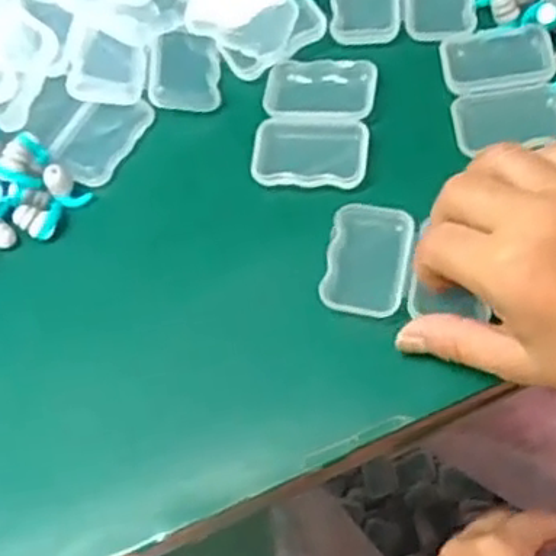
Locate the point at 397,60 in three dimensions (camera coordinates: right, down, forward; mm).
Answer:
(62, -112, 455)

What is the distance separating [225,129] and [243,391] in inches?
5.67

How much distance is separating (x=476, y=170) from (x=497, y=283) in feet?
0.204

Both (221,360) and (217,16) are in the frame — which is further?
(217,16)

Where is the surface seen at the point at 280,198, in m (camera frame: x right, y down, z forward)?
(0.002, -0.039, 0.428)

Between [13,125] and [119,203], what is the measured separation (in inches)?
2.67

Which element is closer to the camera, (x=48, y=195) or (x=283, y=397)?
(x=283, y=397)

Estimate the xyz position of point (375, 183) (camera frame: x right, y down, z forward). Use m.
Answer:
(0.048, -0.046, 0.424)

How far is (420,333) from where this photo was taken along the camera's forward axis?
366 millimetres

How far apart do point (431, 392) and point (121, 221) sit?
0.587 ft

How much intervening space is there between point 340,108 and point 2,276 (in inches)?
7.36

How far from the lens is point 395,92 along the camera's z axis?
0.446 meters

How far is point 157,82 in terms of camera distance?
46.2 centimetres

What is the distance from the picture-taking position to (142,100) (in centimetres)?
45.9

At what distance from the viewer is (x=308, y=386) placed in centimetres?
38.4

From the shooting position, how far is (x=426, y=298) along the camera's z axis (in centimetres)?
38.2

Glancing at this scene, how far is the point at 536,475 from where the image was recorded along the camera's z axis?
31.80 inches

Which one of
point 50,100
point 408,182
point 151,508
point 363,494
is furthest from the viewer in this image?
point 363,494

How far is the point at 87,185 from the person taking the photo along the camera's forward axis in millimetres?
449

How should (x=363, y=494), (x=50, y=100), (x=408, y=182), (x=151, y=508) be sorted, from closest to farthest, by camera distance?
(x=151, y=508), (x=408, y=182), (x=50, y=100), (x=363, y=494)

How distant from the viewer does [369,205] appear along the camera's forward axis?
16.38 inches

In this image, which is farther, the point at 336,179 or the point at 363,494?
the point at 363,494

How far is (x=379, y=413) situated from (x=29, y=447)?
15.8cm
